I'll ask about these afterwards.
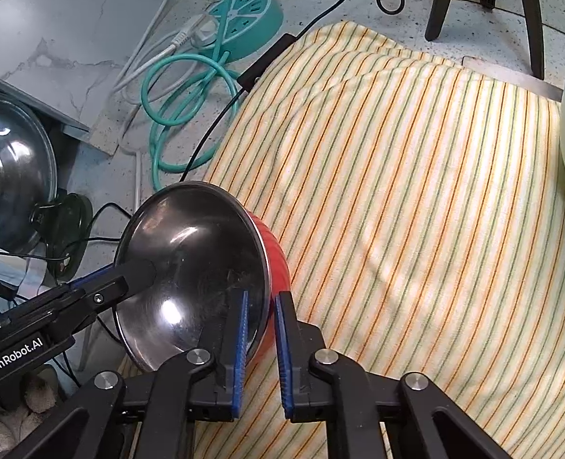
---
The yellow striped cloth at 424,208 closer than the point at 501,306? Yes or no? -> No
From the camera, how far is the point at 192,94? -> 28.3 cm from the camera.
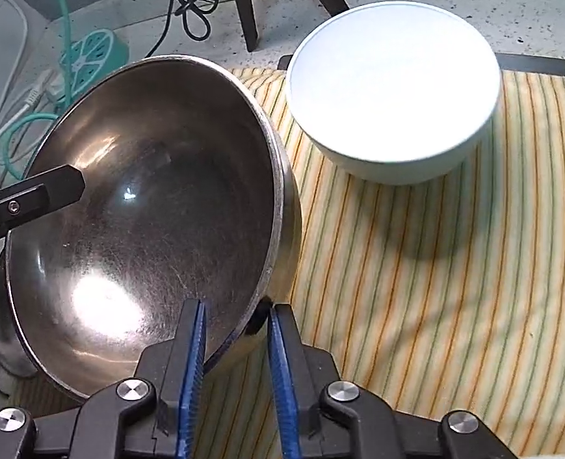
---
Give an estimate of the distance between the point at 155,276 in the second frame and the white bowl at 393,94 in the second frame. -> ~13.5 cm
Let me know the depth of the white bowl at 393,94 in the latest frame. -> Depth: 17.7 cm.
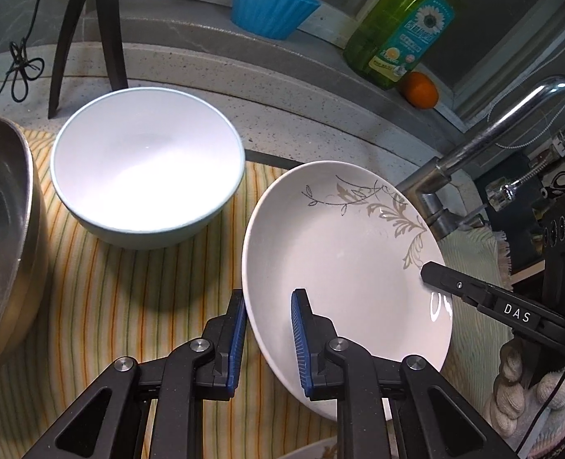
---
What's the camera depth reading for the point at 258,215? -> Roughly 13.2 cm from the viewpoint.
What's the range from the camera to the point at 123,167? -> About 10.2 cm.
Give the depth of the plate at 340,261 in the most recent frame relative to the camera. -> 17.5 cm from the camera.
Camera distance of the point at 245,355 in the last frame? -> The point at 245,355 in the last frame sits about 14.3 cm away.
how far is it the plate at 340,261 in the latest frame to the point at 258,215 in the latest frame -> They're about 7.6 cm apart.
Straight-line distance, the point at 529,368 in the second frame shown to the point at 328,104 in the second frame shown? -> About 16.3 cm apart.
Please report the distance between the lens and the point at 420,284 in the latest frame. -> 18.8 cm from the camera.
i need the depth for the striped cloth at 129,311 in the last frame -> The striped cloth at 129,311 in the last frame sits about 12.4 cm away.
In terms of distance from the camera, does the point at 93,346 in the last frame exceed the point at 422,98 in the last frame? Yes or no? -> No
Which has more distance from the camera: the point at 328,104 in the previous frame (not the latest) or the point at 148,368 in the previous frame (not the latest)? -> It's the point at 328,104 in the previous frame (not the latest).
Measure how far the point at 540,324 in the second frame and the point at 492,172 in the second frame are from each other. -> It's about 8.6 cm.
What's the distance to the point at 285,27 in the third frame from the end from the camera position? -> I'd estimate 28.1 cm.
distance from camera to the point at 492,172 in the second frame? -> Looks like 20.3 cm.
